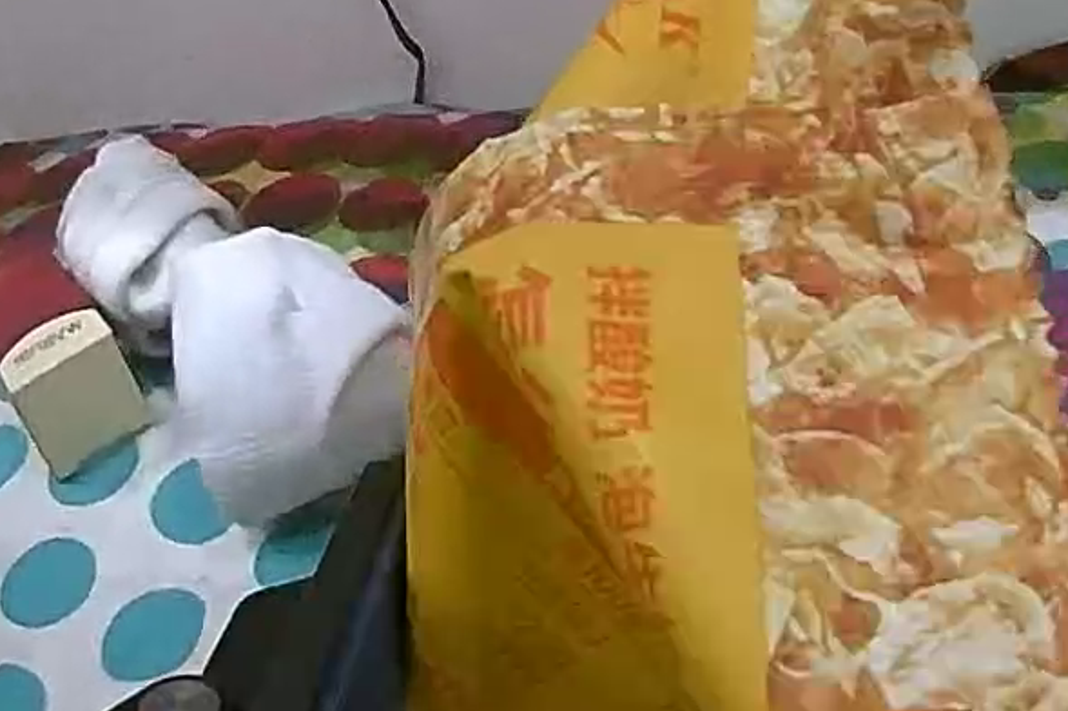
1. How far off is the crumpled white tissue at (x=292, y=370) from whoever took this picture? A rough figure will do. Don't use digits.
Nineteen centimetres.
